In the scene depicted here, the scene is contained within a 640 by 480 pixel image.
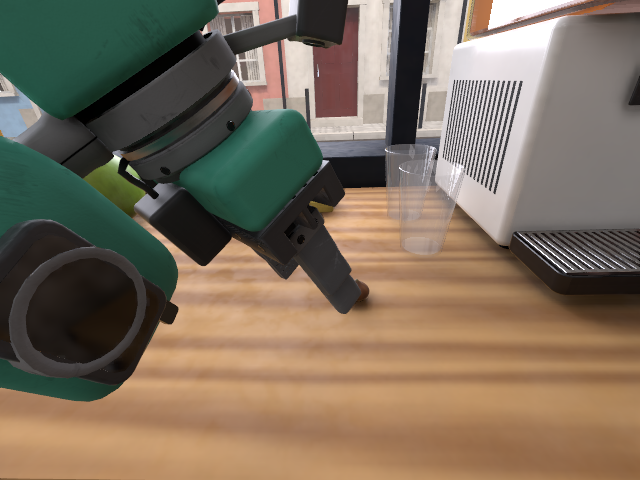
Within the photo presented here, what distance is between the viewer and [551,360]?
0.918ft

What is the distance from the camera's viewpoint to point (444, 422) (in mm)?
234

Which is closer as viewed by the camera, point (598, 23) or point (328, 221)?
point (598, 23)

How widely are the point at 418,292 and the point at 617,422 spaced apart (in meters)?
0.192

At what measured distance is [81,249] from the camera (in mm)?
56

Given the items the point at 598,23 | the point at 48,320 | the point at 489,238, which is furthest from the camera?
the point at 489,238

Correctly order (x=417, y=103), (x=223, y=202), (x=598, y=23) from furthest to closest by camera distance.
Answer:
(x=417, y=103), (x=598, y=23), (x=223, y=202)

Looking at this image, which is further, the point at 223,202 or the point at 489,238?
the point at 489,238

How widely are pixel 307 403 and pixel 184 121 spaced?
0.231 meters

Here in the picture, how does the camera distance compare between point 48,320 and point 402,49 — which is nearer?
point 48,320

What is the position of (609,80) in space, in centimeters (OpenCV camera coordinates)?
(31.7, -17.5, 33.3)

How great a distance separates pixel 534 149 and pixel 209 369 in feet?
1.444

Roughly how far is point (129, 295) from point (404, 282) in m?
0.364

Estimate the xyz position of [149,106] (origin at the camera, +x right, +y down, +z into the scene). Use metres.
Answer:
(-0.058, -0.045, 0.103)

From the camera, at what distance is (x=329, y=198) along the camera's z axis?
140 millimetres

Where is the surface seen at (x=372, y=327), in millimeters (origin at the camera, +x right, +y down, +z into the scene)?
(56, 94, 325)

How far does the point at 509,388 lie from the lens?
257 millimetres

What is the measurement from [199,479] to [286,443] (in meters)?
0.061

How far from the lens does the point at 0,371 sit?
50mm

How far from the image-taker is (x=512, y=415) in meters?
0.237

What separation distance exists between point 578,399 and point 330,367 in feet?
0.667

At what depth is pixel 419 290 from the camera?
378 mm

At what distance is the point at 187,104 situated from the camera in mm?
108
